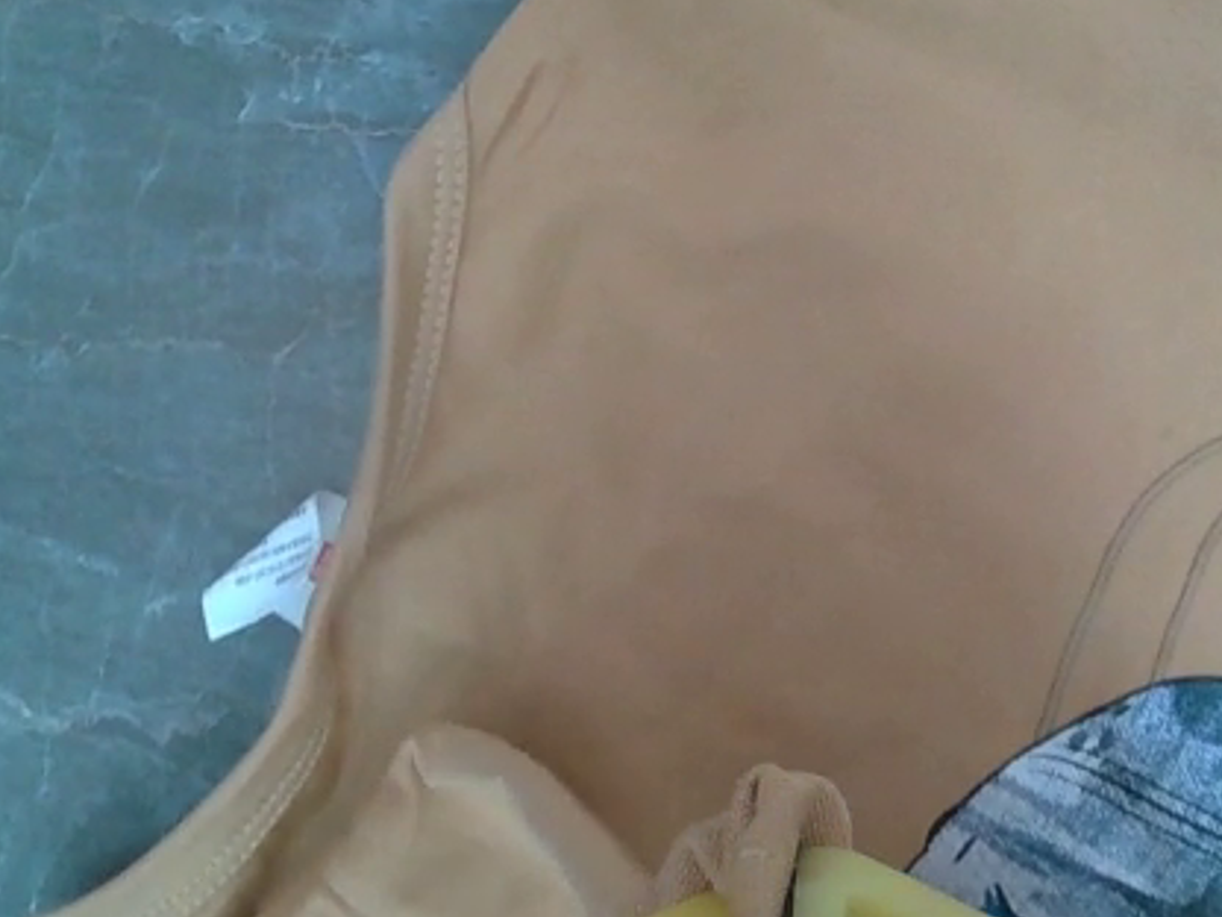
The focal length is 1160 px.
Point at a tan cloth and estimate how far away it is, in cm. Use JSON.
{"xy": [1032, 251], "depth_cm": 20.2}
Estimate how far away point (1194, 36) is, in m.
0.199
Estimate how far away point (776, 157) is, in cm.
20.1
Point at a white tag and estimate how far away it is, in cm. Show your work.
Pixel: (277, 580)
Opposite edges: (218, 639), (336, 534)
Apparent size = √((336 - 218)² + (639 - 534)²) = 158 px
Actual size ≈ 3.1 cm
Depth = focal length × actual size / apparent size = 1160 × 3.1 / 158 = 22.8 cm
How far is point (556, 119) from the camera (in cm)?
20.2
